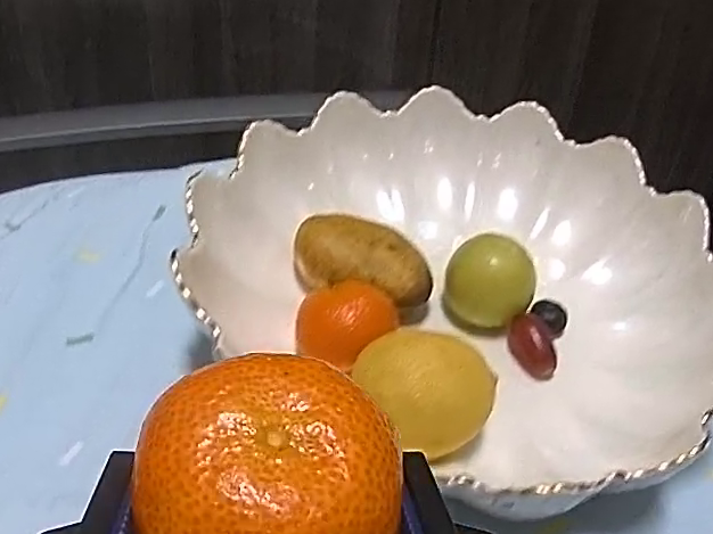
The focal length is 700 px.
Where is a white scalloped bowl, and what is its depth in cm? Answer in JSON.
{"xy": [649, 359], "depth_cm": 31.9}
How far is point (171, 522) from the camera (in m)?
0.093
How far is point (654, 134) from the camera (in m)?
0.736
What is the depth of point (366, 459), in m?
0.098
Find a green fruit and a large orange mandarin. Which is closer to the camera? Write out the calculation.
Green fruit: pixel (491, 281), depth ≈ 33.0 cm
Large orange mandarin: pixel (263, 461), depth ≈ 9.4 cm
Compare the depths: 9.4 < 33.0
Closer to the camera: large orange mandarin
